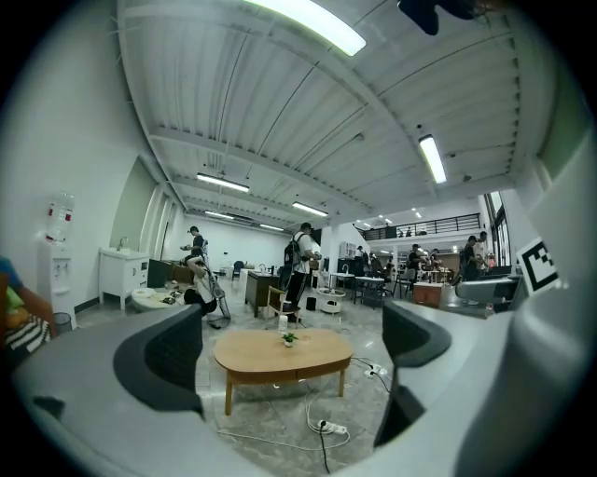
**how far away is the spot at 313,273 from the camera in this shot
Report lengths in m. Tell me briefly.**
I'd say 5.12 m.

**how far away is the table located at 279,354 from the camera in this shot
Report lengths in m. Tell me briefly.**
I'd say 0.75 m.

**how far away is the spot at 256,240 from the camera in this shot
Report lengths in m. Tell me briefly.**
I'd say 5.49 m.

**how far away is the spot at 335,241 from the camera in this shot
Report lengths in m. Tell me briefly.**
I'd say 5.18 m.

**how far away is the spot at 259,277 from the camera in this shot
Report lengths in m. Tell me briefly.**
I'd say 2.35 m.

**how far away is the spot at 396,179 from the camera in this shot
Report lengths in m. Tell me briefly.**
I'd say 2.44 m.

